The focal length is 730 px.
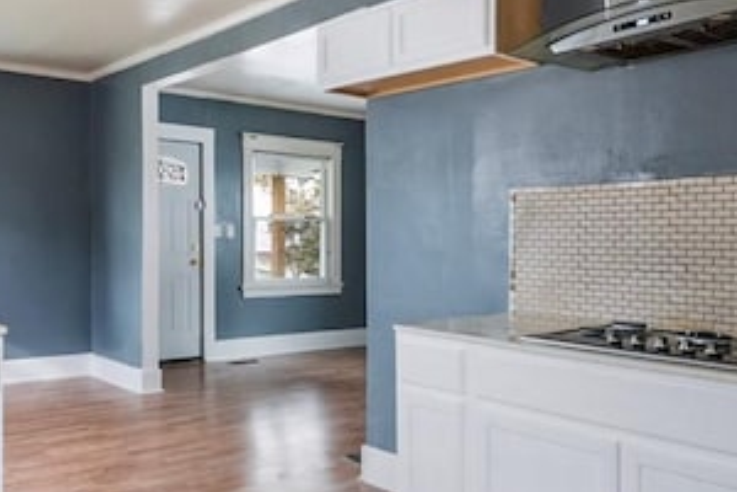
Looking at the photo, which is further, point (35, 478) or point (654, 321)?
point (35, 478)

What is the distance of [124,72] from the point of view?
5.62 meters

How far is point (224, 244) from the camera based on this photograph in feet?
23.1

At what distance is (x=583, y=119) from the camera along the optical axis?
2.91 metres

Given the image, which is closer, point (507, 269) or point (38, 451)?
point (507, 269)

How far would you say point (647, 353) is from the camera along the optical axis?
2.08 metres

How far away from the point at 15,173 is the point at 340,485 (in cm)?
379

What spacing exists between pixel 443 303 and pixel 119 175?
131 inches

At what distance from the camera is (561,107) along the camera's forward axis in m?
2.97

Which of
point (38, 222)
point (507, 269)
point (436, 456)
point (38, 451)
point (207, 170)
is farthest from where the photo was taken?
point (207, 170)

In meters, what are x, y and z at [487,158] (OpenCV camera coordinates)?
(0.48, -0.37, 3.23)

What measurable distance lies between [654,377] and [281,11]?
3046 mm

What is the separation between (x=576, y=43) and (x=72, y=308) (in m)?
4.76

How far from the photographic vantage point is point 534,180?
3065mm

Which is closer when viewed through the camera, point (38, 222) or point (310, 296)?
point (38, 222)

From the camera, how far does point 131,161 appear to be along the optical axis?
18.0ft

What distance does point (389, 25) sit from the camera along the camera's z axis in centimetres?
304

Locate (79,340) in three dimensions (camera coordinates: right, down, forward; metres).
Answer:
(-2.47, 0.81, 5.90)

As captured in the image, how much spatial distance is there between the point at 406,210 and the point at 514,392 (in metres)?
1.45

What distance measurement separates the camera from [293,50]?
16.0 ft

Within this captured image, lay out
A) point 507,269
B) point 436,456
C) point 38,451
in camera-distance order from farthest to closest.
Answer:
point 38,451, point 507,269, point 436,456

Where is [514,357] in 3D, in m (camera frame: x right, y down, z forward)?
(0.42, 0.33, 2.27)

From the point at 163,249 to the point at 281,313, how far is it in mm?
1463
